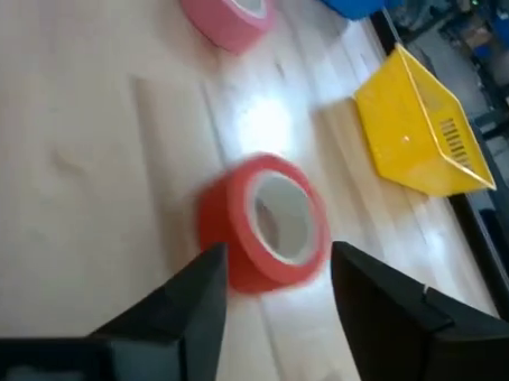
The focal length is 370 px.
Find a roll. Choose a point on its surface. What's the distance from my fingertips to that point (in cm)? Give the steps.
Where the fingertips would meet: at (287, 262), depth: about 10.9 cm
Roll: at (233, 21), depth: about 21.2 cm
Forward = object depth - fingertip depth = 21.2 - 10.9 = 10.3 cm
Right of the fingertips: about -2.1 cm
Down from the fingertips: about -12.2 cm
Distance = sqrt(forward^2 + right^2 + down^2) = sqrt(10.3^2 + (-2.1)^2 + (-12.2)^2) = 16.1 cm
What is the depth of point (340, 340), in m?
0.199
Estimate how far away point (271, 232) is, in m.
0.192
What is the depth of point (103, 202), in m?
0.135
